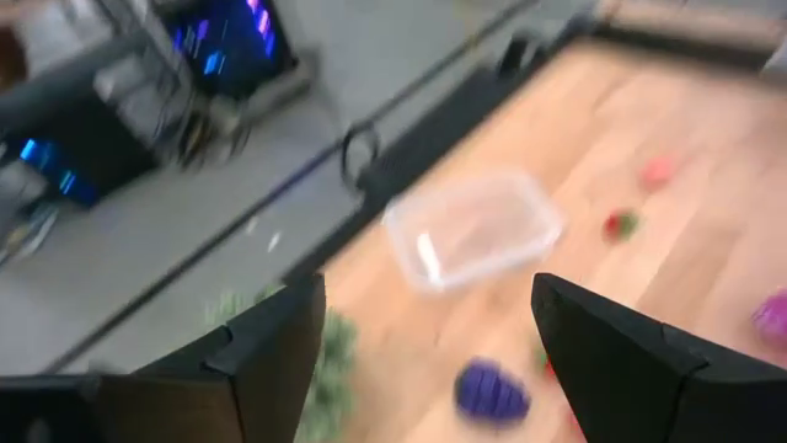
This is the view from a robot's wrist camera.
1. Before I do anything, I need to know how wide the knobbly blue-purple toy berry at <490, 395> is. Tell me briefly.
Measured across, the knobbly blue-purple toy berry at <490, 395> comes to 5.9 centimetres.
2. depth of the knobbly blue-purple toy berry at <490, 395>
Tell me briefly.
Along the camera's viewing axis, the knobbly blue-purple toy berry at <490, 395> is 32.5 centimetres out.
